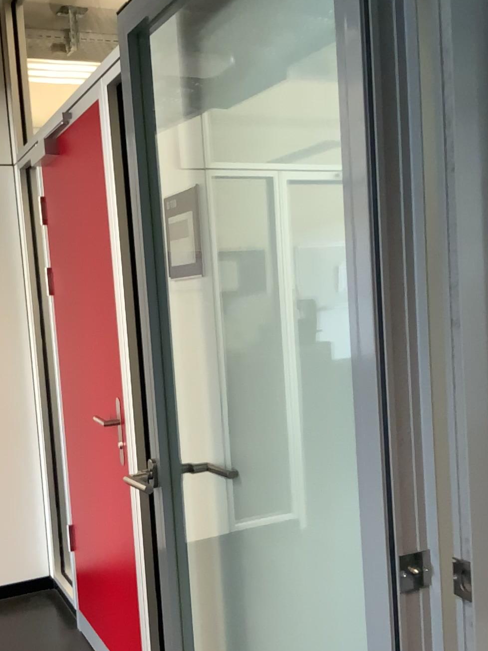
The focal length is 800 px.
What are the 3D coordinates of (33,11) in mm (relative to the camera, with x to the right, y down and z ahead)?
(-1052, -1563, 4064)

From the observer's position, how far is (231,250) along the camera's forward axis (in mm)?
1743

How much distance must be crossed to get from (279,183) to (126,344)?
0.55 m

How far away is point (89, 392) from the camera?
313 cm

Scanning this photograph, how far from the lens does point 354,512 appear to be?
1.38 m

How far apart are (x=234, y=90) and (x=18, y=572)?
309 centimetres

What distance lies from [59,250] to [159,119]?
1.38m

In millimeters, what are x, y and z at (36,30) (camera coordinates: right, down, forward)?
(-1041, -1480, 4087)

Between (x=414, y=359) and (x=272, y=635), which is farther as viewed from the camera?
(x=272, y=635)

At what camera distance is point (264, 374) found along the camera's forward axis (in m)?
1.65

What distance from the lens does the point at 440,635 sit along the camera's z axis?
1.14 metres

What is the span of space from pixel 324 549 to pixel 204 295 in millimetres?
687

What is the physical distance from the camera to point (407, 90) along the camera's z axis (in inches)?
42.3

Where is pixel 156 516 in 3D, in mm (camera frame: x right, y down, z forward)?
(-200, 437, 1815)

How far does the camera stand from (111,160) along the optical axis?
1.85 m

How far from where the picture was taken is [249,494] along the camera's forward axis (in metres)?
1.76

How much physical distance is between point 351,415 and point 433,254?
35cm

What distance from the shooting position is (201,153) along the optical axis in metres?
1.86

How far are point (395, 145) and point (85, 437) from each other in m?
2.39
